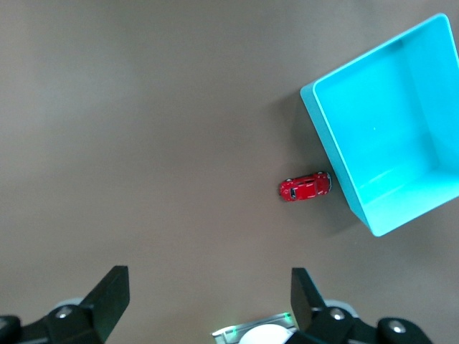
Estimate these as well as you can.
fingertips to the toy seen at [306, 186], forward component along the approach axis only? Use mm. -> 361 mm.
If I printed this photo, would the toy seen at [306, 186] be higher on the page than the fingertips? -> Yes.
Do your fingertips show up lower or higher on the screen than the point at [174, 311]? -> Higher.
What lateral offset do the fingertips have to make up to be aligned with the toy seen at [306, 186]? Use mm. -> Right: 157 mm.
